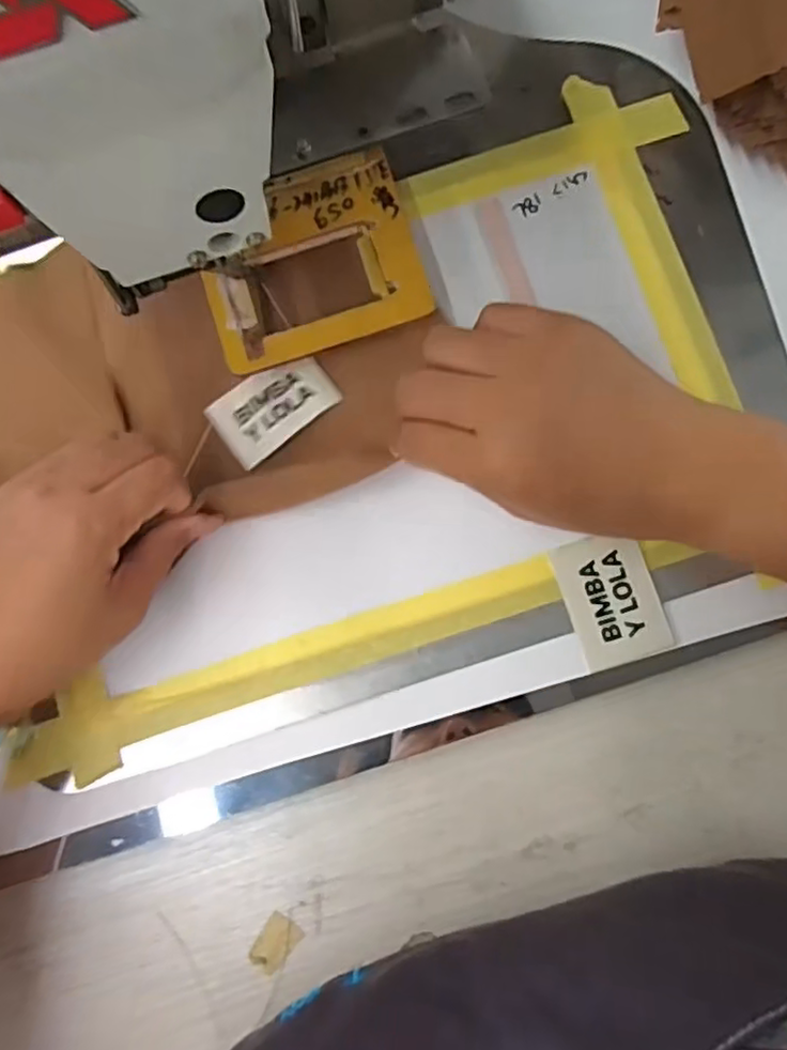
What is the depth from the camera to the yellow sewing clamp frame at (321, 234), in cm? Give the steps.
Opposite edges: (205, 295), (411, 228)
True size parallel to the image plane ≈ 10.8 cm
Size in pixels = √((411 − 205)² + (295 − 228)²) = 217 px
Focal length ≈ 670 px
Depth = focal length × true size ÷ size in pixels = 670 × 10.8 ÷ 217 = 33.3 cm
